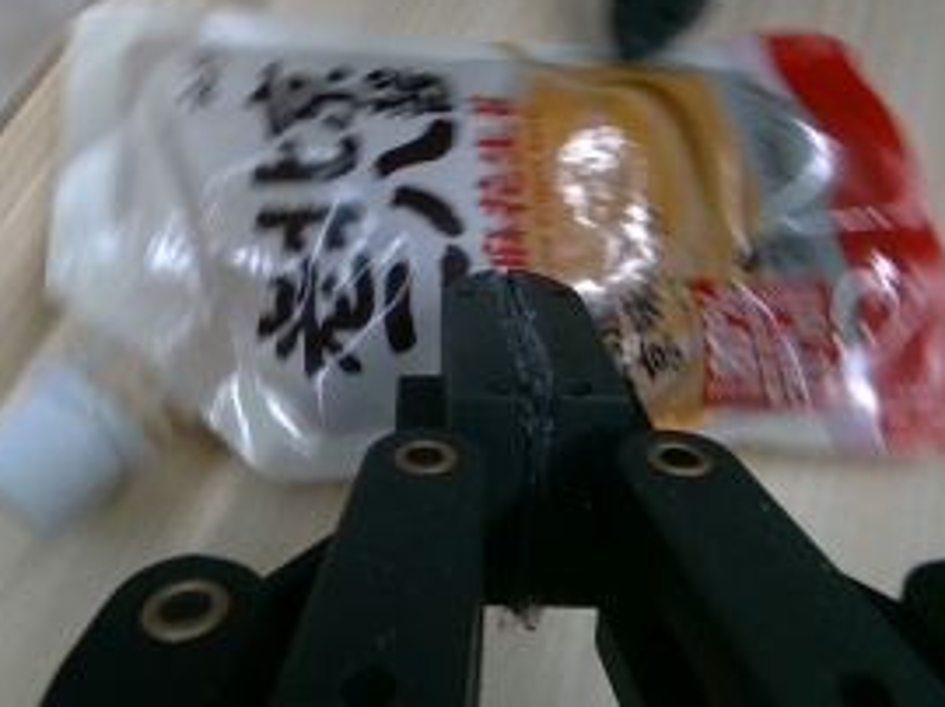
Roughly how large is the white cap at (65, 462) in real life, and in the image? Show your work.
Real size ≈ 2.3 cm
Edge pixels: (5, 407), (103, 497)
Size in pixels = √((103 − 5)² + (497 − 407)²) = 133 px
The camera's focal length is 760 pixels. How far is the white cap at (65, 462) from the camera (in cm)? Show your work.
Depth = focal length × real size ÷ size in pixels = 760 × 2.3 ÷ 133 = 13.1 cm
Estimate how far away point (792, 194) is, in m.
0.137
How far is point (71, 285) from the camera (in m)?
0.133
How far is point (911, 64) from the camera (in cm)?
17.9
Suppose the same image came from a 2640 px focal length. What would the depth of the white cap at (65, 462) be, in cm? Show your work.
Depth = focal length × real size ÷ size in pixels = 2640 × 2.3 ÷ 133 = 45.7 cm
